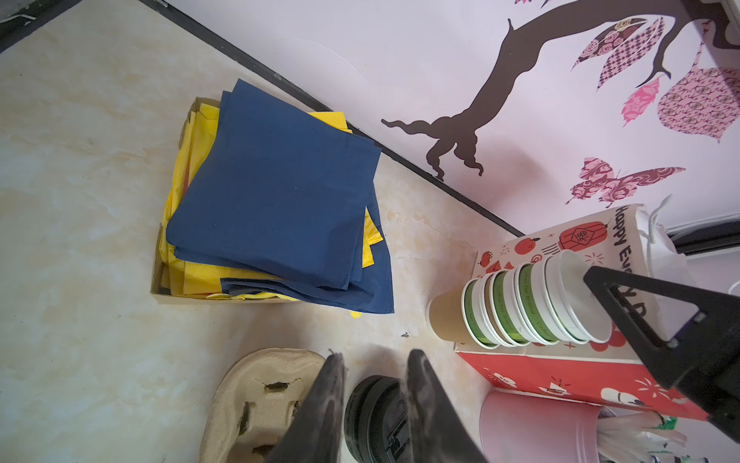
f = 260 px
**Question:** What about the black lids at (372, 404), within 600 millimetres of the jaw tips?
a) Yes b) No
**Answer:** a) Yes

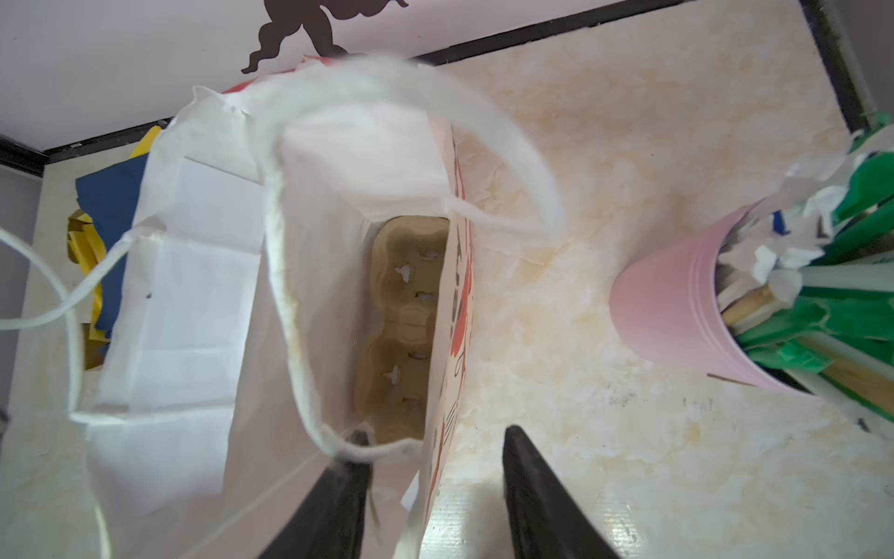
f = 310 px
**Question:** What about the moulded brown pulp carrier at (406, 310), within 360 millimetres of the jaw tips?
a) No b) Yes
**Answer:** b) Yes

